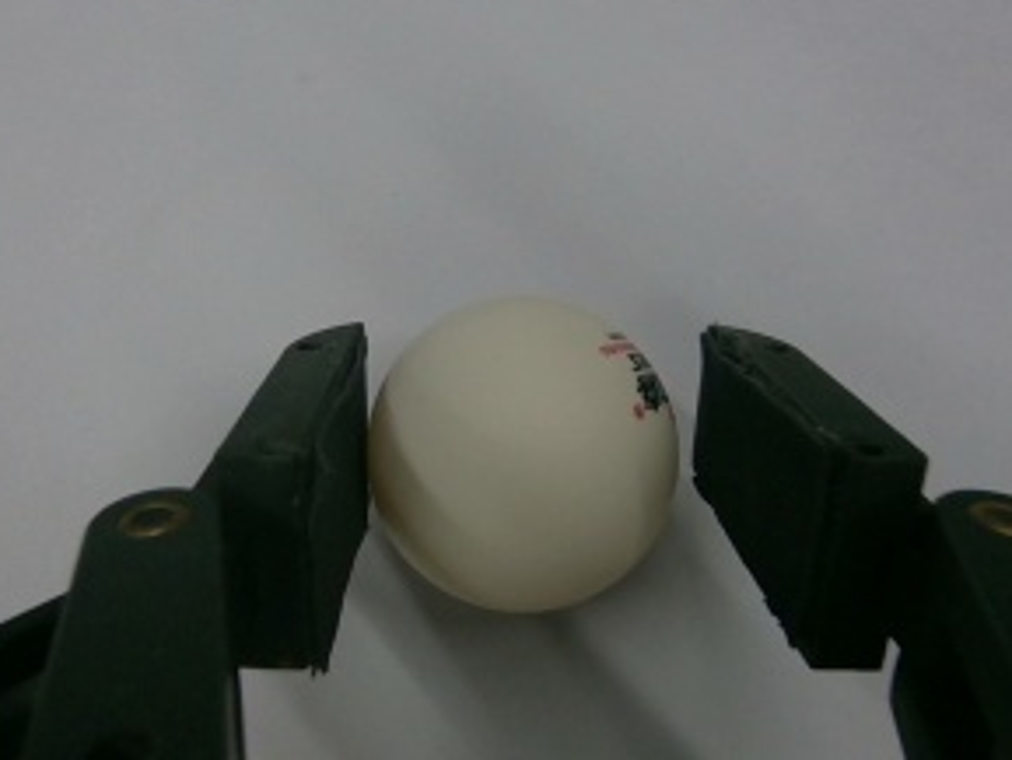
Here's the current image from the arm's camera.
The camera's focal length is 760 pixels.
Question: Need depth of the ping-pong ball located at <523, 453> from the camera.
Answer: About 7.9 cm from the camera.

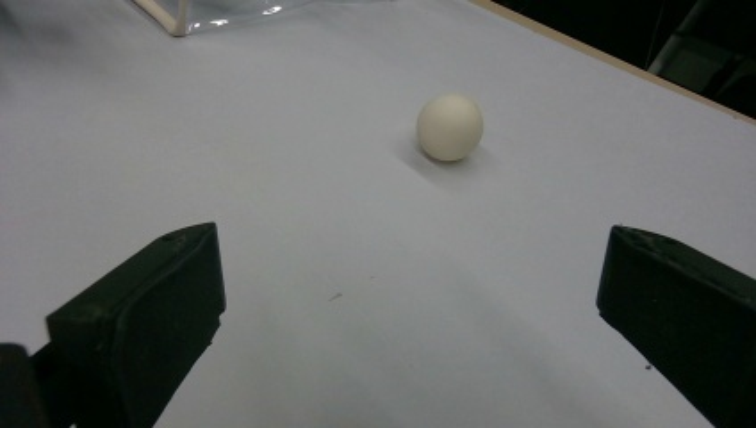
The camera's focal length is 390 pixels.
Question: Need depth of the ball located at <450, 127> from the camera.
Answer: About 22.0 cm from the camera.

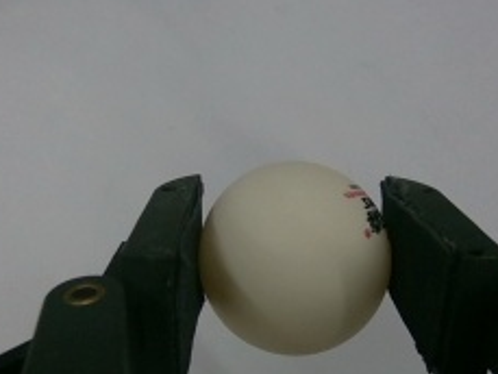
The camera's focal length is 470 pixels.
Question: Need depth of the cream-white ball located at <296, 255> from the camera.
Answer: About 8.5 cm from the camera.

